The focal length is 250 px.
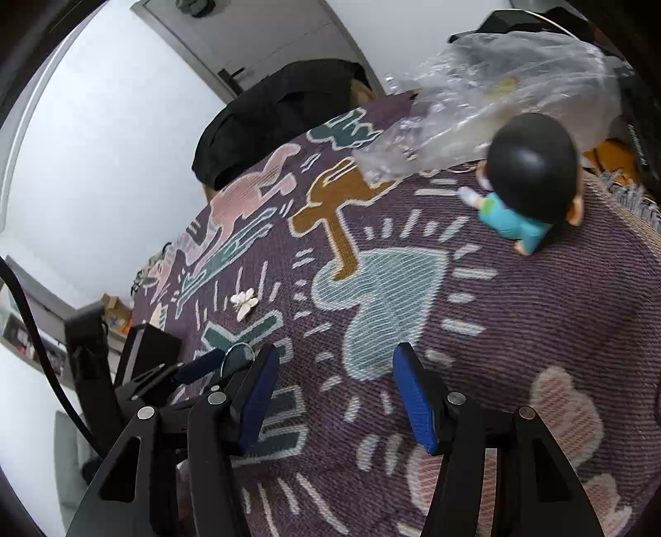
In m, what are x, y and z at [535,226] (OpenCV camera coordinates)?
(0.117, -0.034, 0.111)

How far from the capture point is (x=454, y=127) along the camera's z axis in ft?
0.472

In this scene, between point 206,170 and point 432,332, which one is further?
point 206,170

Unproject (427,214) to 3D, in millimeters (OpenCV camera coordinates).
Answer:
(77, -58, 197)

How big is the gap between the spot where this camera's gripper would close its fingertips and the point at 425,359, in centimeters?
5.5

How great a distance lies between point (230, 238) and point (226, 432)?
35.3 cm

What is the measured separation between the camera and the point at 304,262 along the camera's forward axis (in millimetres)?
246

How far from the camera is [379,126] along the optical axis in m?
0.321

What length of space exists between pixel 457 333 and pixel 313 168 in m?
0.305

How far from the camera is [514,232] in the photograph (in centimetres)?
13.3

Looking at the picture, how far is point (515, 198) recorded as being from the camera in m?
0.104

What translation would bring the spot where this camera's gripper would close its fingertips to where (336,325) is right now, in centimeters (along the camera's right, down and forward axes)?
(0.0, -0.6, 6.0)

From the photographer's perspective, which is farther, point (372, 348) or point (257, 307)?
point (257, 307)

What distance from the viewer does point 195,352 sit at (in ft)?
0.892

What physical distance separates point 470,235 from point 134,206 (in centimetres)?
204.3

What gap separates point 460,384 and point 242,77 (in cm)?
168.8

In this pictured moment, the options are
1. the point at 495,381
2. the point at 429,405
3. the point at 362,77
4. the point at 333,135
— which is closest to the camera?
the point at 429,405

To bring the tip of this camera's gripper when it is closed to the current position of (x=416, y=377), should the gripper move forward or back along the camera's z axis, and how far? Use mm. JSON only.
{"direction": "back", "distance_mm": 40}

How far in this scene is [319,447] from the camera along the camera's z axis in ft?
0.460

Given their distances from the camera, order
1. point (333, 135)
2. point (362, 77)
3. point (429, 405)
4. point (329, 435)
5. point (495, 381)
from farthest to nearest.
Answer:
point (362, 77), point (333, 135), point (329, 435), point (495, 381), point (429, 405)

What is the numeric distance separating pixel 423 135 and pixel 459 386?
0.173 m

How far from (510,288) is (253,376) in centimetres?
14.9

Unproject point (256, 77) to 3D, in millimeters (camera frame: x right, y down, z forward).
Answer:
(-459, -1220, 1078)

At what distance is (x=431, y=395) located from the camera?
0.078 meters

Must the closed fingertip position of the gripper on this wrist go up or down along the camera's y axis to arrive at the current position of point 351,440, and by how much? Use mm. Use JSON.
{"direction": "down", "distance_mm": 58}

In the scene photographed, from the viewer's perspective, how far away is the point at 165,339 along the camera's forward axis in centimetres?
28.1

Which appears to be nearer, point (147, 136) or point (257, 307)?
point (257, 307)
